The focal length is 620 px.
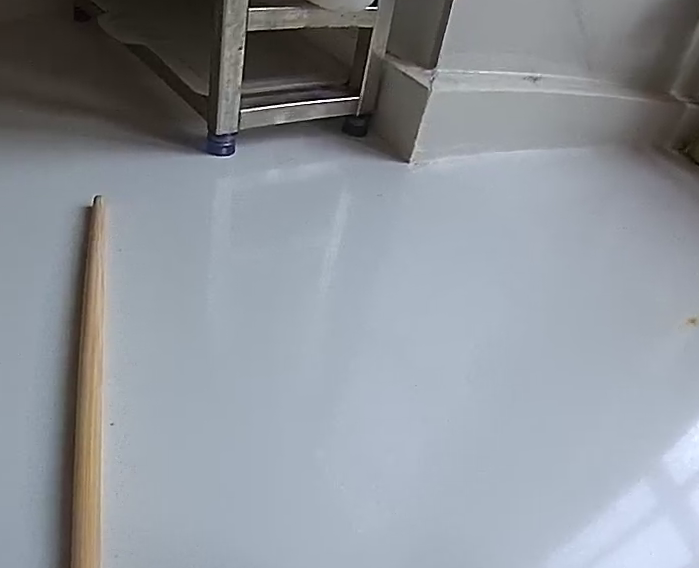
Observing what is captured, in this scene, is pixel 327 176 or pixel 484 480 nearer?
pixel 484 480

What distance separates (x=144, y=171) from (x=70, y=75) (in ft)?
0.363

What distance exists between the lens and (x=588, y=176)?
32.4 cm

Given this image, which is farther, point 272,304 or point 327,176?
point 327,176

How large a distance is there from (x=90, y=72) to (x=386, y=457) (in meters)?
0.256

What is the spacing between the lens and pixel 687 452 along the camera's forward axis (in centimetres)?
19.1

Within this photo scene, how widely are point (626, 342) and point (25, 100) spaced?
287 millimetres

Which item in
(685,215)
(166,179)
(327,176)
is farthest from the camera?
(685,215)

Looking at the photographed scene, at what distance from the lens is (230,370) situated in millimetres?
166

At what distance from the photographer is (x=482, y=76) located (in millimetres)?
280

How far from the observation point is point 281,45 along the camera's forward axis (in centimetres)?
29.8

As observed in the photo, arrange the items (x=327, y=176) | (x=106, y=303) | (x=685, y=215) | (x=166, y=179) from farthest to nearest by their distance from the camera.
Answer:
(x=685, y=215) > (x=327, y=176) > (x=166, y=179) > (x=106, y=303)

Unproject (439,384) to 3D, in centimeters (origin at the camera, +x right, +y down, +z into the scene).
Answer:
(2.7, 2.9, 18.2)

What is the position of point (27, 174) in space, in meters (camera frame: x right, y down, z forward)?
(-0.123, -0.049, 0.218)

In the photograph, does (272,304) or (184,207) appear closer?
(272,304)

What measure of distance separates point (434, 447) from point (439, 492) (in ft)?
0.046

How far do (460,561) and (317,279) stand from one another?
0.331 feet

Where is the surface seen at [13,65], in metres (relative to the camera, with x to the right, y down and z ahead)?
(-0.176, -0.133, 0.295)

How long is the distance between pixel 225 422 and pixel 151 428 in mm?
19

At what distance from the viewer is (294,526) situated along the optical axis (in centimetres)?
13.6

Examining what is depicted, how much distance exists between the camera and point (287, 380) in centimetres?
16.8

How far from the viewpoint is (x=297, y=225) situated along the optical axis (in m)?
0.223

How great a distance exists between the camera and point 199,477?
13.9 cm
